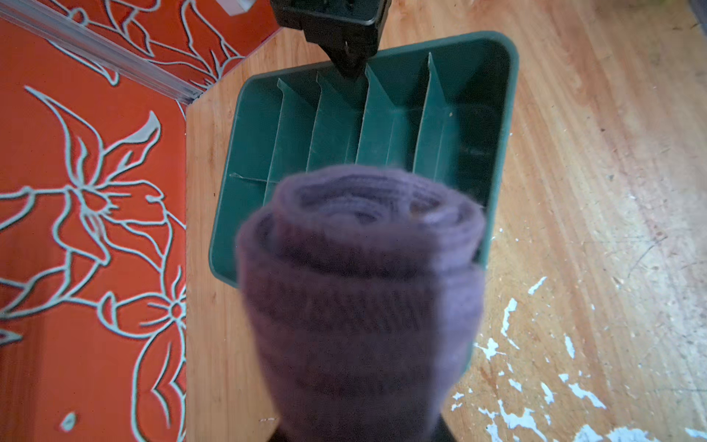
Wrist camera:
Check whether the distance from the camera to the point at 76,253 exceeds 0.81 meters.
No
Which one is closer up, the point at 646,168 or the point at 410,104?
The point at 646,168
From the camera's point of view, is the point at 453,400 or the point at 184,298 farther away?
The point at 184,298
